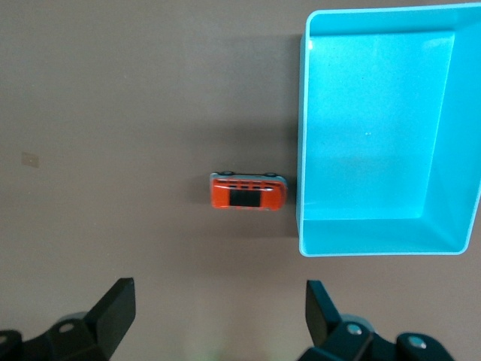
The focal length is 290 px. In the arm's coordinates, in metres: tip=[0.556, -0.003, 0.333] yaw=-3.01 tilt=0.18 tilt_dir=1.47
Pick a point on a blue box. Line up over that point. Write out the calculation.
Blue box: at (389, 165)
Going straight down, the gripper lands at: (242, 159)
Gap right in the picture ≈ 0.244 m
Gap up in the picture ≈ -0.010 m
Picture right, in the arm's axes = (cos(yaw), sin(yaw)) = (cos(-3.01), sin(-3.01)) = (-0.991, -0.131)
Picture up, in the arm's axes = (-sin(yaw), cos(yaw)) = (0.131, -0.991)
Move = gap right × picture right + gap up × picture up = 0.244 × (-0.991, -0.131) + (-0.010) × (0.131, -0.991) = (-0.243, -0.022) m
Goal = tip + move = (0.556, -0.003) + (-0.243, -0.022) = (0.313, -0.025) m
Distance to move = √((-0.243)² + (-0.022)²) = 0.244 m
Lined up to begin with (within 0.02 m)? 0.244 ≥ 0.02, so no
